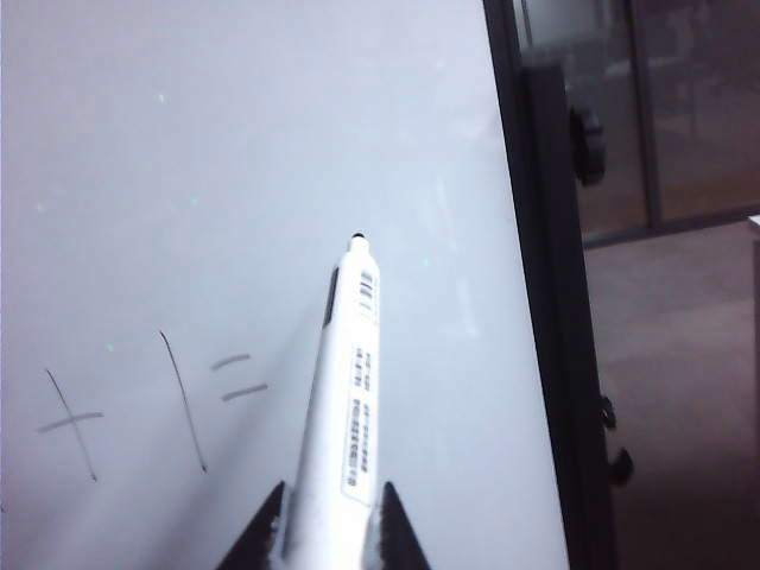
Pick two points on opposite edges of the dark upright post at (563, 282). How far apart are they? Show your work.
Physical span ≈ 3.9 cm
Edges: (527, 288), (586, 279)
Span in pixels = √((586 - 527)² + (288 - 279)²) = 60 px
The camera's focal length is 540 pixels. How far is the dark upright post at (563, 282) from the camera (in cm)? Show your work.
Depth = focal length × physical span / span in pixels = 540 × 3.9 / 60 = 35.1 cm
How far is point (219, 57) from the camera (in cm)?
33.6
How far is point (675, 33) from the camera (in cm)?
258.2
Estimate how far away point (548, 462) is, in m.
0.43
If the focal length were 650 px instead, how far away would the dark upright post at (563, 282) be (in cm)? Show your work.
Depth = focal length × physical span / span in pixels = 650 × 3.9 / 60 = 42.2 cm
